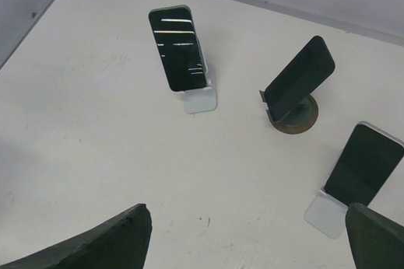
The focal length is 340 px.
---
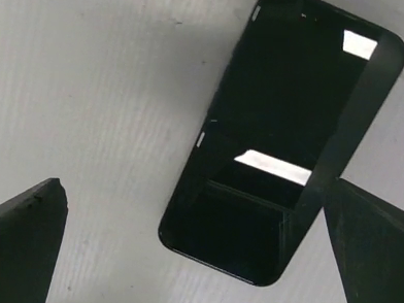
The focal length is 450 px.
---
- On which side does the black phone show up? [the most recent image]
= right
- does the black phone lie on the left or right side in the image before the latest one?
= right
